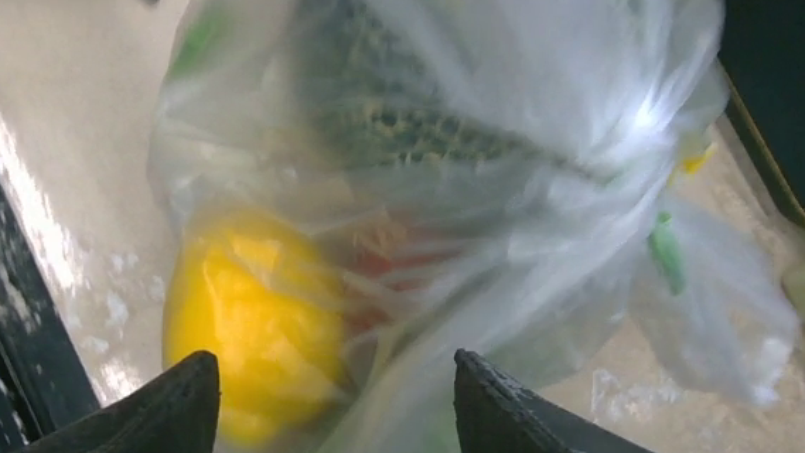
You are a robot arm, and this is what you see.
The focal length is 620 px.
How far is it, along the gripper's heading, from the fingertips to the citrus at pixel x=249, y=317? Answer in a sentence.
Along the tool axis, the citrus at pixel x=249, y=317 sits beyond the tool tip by 4.1 cm.
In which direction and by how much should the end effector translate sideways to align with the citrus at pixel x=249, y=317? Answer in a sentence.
Measured left/right from the fingertips, the citrus at pixel x=249, y=317 sits 2.8 cm left.
